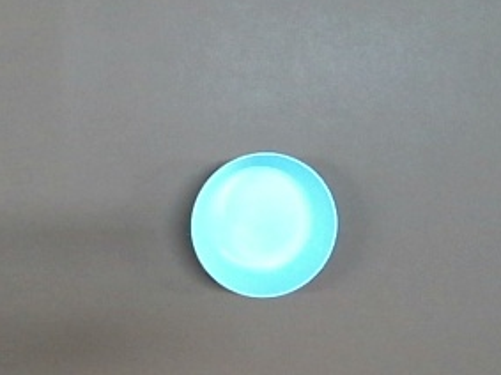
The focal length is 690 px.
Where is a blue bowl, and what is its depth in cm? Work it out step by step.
Position in the image: (264, 213)
Opposite edges: (192, 224), (337, 224)
Size in the image = 337 - 192 = 145 px
Real size: about 12.3 cm
Depth = focal length * real size / size in the image = 690 * 12.3 / 145 = 58.5 cm
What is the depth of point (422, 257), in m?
0.610
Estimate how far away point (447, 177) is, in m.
0.597
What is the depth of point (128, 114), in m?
0.594
